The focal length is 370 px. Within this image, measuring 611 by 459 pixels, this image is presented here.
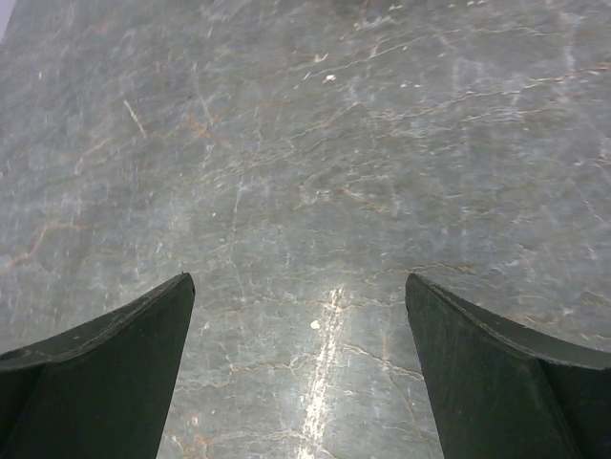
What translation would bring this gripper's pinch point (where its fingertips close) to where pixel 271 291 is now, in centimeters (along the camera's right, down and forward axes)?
(-2.4, 2.7, 14.5)

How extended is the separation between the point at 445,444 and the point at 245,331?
0.206 metres

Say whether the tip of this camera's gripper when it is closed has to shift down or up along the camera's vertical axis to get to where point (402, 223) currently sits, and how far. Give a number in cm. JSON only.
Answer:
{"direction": "up", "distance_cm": 2.6}

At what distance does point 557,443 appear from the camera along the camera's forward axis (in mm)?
65

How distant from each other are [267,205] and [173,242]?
0.103 meters

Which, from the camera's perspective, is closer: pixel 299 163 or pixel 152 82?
pixel 299 163

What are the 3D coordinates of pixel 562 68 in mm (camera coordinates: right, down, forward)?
(170, -106, 242)

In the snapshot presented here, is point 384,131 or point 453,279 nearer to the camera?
point 453,279

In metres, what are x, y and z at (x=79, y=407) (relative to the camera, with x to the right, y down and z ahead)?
(-0.045, 0.035, 0.074)

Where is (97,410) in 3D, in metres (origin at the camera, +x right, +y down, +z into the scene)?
(-0.045, 0.039, 0.080)

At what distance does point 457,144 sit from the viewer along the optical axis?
0.259 metres

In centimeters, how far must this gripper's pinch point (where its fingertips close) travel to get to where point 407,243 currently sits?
13.3

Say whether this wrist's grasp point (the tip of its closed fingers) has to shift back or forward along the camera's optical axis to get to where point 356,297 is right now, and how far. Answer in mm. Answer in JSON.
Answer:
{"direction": "forward", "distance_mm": 116}

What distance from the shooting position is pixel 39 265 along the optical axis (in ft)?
1.396

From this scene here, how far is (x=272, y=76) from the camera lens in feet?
1.124

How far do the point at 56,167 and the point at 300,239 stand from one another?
351 mm

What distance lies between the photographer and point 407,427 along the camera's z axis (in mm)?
233

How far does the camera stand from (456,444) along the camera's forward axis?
4.00 inches

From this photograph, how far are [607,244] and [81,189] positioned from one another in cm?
48.1

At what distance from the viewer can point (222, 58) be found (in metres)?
0.375

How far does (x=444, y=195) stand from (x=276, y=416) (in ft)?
0.648

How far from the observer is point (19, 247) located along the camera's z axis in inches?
17.69

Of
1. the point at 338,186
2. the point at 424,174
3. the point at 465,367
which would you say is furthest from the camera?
the point at 338,186

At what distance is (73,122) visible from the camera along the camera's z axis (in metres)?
0.460

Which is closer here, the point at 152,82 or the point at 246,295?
the point at 246,295

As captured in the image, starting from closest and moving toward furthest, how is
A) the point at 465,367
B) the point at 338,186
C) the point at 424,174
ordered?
the point at 465,367 < the point at 424,174 < the point at 338,186

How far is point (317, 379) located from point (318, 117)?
20.6cm
